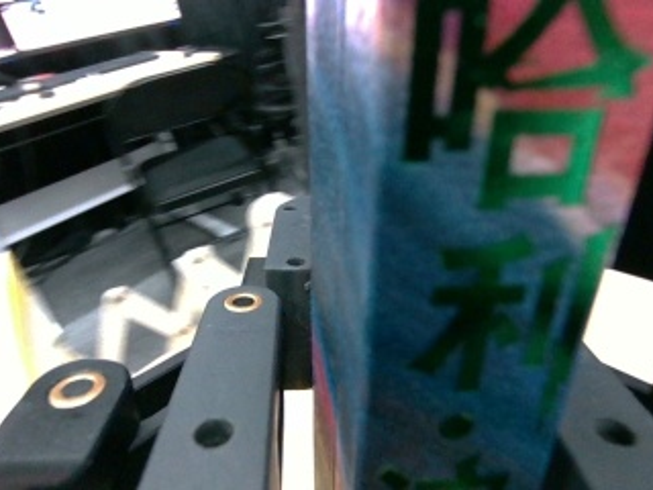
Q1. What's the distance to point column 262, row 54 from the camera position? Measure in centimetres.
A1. Roughly 181.1 cm.

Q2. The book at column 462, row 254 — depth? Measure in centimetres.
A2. Roughly 4.4 cm.

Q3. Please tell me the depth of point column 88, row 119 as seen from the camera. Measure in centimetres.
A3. Roughly 173.4 cm.

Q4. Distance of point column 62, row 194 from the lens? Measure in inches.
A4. Roughly 70.1 in.

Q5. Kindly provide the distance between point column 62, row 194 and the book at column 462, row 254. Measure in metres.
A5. Roughly 2.059 m.

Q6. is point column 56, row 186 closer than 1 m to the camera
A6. No.

